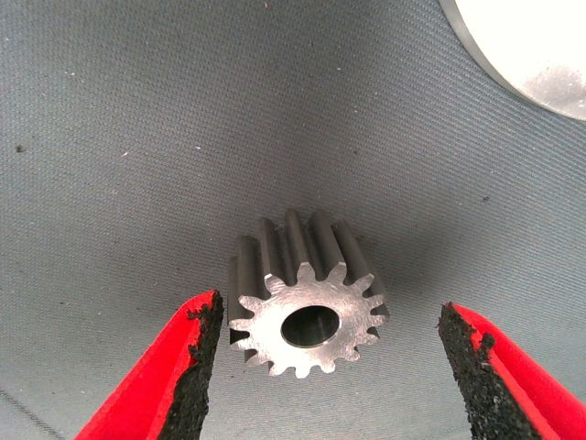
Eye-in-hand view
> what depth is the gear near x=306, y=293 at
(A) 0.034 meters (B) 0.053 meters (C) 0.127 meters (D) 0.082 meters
D
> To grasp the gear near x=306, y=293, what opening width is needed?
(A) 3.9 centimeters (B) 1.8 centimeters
A
